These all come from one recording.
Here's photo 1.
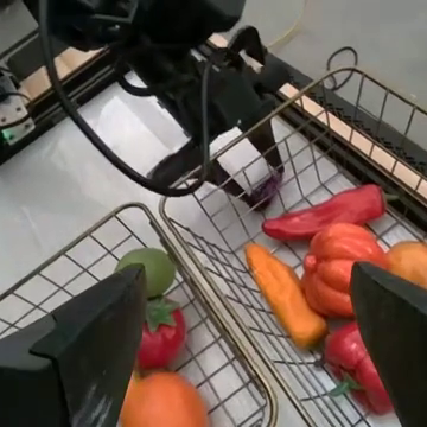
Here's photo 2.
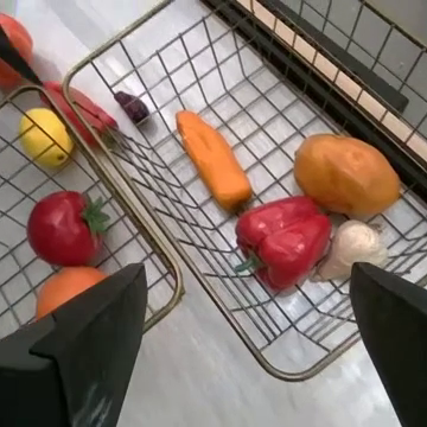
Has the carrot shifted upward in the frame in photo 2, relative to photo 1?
yes

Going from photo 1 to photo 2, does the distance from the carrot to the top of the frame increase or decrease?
decrease

